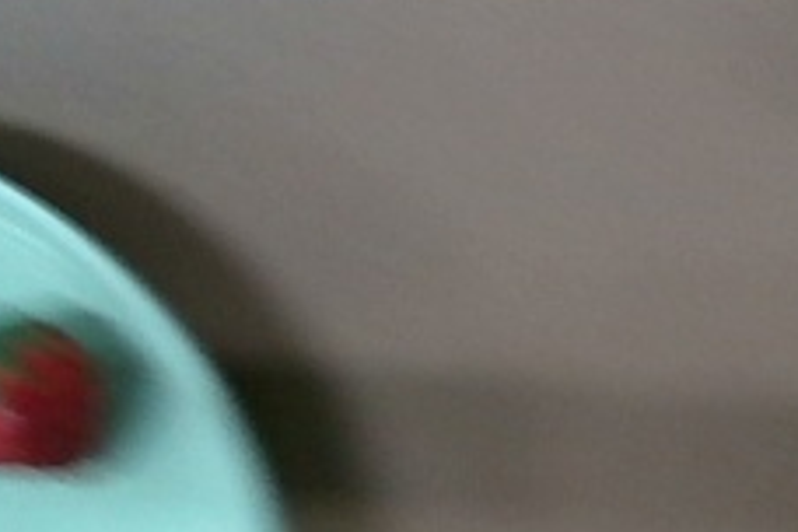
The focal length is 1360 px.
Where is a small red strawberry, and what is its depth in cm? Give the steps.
Pixel: (29, 386)
Opposite edges: (24, 320), (24, 467)
Size in pixels = 467 - 320 = 147 px
Physical size: about 2.9 cm
Depth = focal length * physical size / size in pixels = 1360 * 2.9 / 147 = 26.8 cm
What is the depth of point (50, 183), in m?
0.28
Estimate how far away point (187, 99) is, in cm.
27.0
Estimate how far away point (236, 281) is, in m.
0.28
